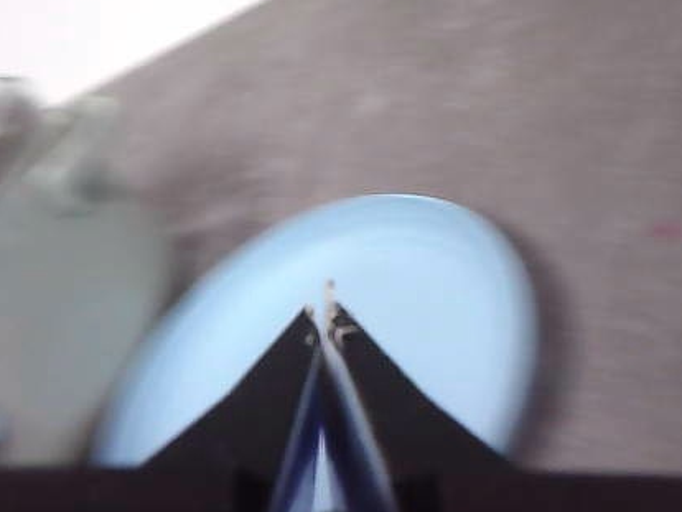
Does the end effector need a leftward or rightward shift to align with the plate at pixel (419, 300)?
Right.

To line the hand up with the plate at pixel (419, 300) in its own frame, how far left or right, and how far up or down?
It's 4.1 cm right and 9.1 cm down.

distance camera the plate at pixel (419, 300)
The depth is 32.0 cm.

